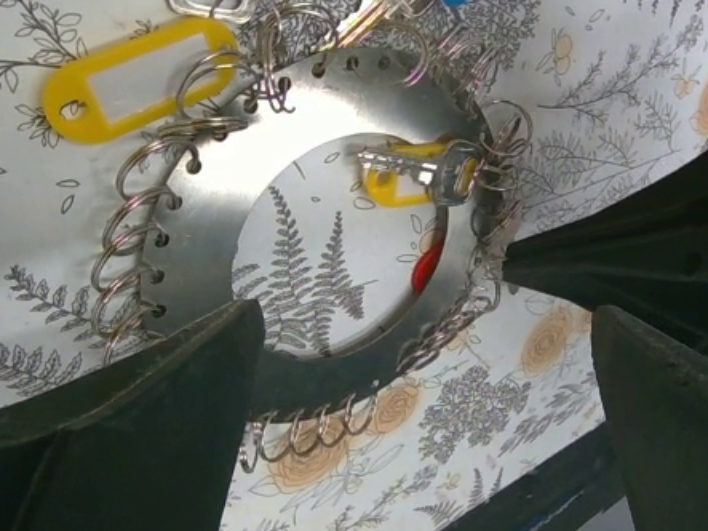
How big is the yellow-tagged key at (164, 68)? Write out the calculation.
Physical size ≈ 4.9 cm
Opposite edges: (49, 119), (234, 39)
Apparent size = √((234 − 49)² + (119 − 39)²) = 202 px
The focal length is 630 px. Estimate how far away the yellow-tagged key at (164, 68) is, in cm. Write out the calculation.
Distance = focal length × physical size / apparent size = 630 × 4.9 / 202 = 15.3 cm
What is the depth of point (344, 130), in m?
0.201
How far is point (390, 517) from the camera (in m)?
0.319
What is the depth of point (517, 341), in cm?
32.6
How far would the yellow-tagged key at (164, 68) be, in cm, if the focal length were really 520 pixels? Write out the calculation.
Distance = focal length × physical size / apparent size = 520 × 4.9 / 202 = 12.6 cm
